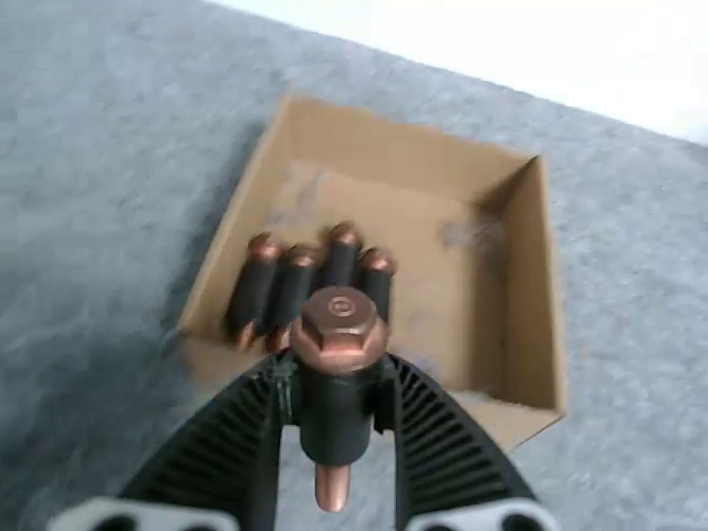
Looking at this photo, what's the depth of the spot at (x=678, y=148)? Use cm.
45.1 cm or so.

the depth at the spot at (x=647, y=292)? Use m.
Looks like 0.328 m.

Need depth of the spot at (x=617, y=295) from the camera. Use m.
The spot at (x=617, y=295) sits about 0.319 m away.

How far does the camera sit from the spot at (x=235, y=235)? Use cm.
Somewhere near 22.8 cm.

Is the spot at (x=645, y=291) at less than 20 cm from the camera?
Nope.

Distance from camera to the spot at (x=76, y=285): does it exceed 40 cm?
Nope.

